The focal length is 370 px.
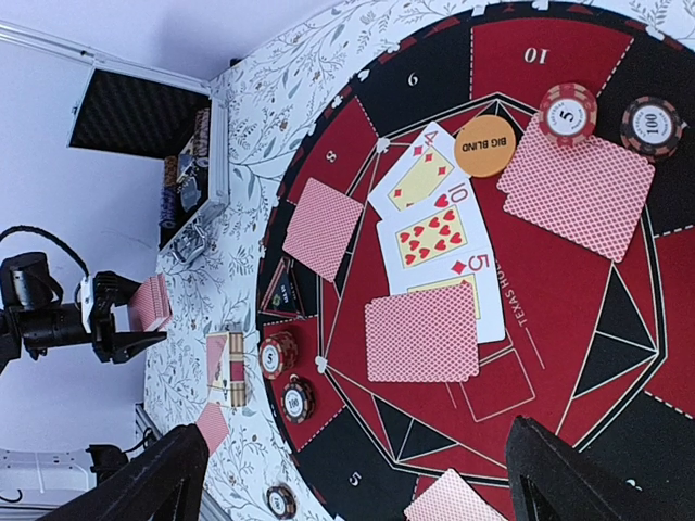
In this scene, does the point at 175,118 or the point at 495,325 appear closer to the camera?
the point at 495,325

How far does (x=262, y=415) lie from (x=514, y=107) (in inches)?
15.17

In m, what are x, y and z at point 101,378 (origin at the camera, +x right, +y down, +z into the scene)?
(-0.549, 0.266, 0.665)

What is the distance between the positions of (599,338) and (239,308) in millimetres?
385

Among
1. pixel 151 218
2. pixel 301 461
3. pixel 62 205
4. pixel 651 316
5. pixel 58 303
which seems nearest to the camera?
pixel 651 316

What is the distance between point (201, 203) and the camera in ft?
1.592

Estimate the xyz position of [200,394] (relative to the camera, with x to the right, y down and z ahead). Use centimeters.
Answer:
(-22.0, 20.1, 49.2)

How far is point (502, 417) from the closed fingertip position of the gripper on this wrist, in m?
0.160

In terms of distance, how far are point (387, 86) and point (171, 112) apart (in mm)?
431

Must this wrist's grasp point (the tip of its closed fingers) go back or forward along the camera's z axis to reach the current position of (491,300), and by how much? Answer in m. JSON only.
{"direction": "forward", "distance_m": 0.138}

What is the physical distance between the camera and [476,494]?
0.209 m

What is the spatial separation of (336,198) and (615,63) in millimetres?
264

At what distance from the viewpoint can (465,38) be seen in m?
0.269

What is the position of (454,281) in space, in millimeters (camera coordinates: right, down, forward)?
(73, 16, 251)

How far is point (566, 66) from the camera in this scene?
0.207m

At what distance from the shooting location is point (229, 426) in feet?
1.397

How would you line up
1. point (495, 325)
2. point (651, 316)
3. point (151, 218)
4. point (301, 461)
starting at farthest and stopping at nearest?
point (151, 218), point (301, 461), point (495, 325), point (651, 316)

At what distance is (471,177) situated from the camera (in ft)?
0.829

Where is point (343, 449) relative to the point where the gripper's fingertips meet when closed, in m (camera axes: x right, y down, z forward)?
(-0.006, 0.115, 0.202)

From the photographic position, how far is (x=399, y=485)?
0.825 ft

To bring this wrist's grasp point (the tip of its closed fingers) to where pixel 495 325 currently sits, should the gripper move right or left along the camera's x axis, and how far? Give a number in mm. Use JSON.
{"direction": "right", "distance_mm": 94}

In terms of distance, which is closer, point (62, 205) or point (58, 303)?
point (58, 303)

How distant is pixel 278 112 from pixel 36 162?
1.739 ft

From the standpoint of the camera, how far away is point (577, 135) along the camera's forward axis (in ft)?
0.620

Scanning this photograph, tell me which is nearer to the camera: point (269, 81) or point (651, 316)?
point (651, 316)

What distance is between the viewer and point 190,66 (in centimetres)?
64.6

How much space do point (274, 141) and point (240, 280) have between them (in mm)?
179
